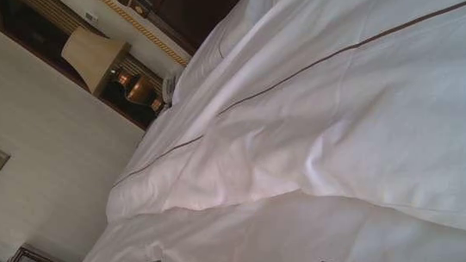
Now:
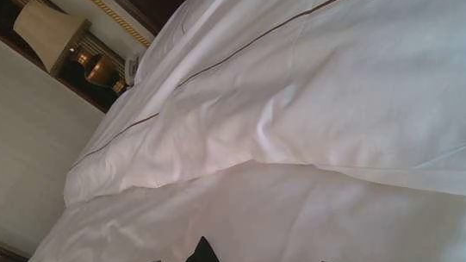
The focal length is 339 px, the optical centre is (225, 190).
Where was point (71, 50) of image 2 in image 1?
[113, 72]
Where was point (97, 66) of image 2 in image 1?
[137, 86]
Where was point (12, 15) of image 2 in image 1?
[61, 43]
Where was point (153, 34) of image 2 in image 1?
[189, 54]
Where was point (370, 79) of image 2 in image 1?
[426, 120]
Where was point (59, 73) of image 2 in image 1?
[102, 94]
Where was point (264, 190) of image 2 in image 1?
[313, 222]
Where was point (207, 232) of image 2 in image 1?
[254, 260]
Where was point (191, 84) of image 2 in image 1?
[235, 112]
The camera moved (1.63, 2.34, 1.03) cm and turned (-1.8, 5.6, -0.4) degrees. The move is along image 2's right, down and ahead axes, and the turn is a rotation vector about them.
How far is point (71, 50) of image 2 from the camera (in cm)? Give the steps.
In image 1: (113, 72)
Lens distortion: small
Corrected for the turn = (113, 72) rotated by (1.8, -5.6, 0.4) degrees = (74, 54)
Disparity in y = 54 − 50 = 4 px, too small to triangulate
Depth ≈ 217.0 cm
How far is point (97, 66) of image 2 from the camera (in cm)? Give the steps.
In image 1: (137, 86)
Lens distortion: small
Corrected for the turn = (137, 86) rotated by (1.8, -5.6, 0.4) degrees = (100, 70)
Disparity in y = 70 − 66 = 4 px, too small to triangulate
Depth ≈ 219.4 cm
